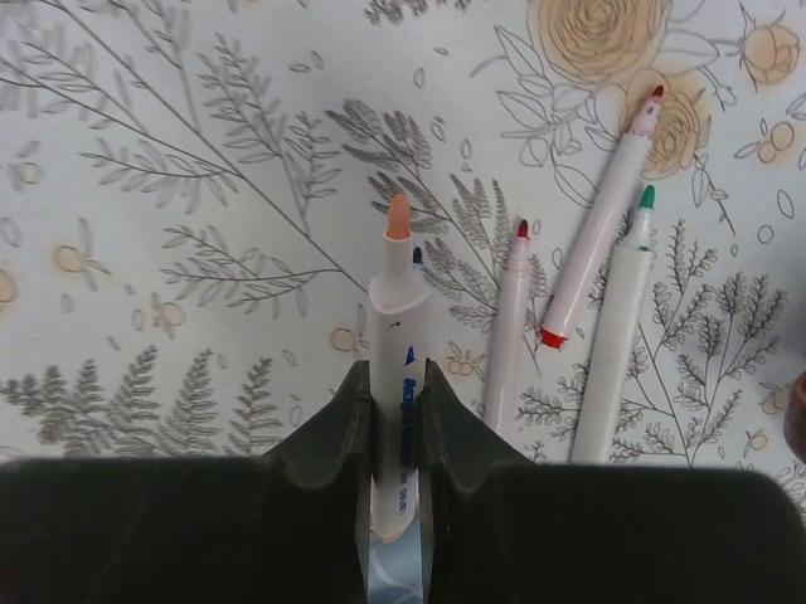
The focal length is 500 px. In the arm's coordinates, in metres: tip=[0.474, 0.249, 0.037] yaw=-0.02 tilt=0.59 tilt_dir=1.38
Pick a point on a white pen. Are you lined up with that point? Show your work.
White pen: at (401, 315)
Where the gripper would land: (398, 371)
Error right in the picture ≈ -0.005 m
Error up in the picture ≈ 0.032 m
Picture right, in the arm's axes = (cos(yaw), sin(yaw)) = (cos(-0.02), sin(-0.02)) = (1.000, -0.020)
Picture up, in the arm's axes = (-sin(yaw), cos(yaw)) = (0.020, 1.000)
Move = error right × picture right + error up × picture up = -0.005 × (1.000, -0.020) + 0.032 × (0.020, 1.000) = (-0.004, 0.032) m
Target = tip + move = (0.474, 0.249) + (-0.004, 0.032) = (0.470, 0.281) m
Length of the move = √((-0.004)² + 0.032²) = 0.032 m
Lined up (within 0.02 m)? 0.032 ≥ 0.02, so no
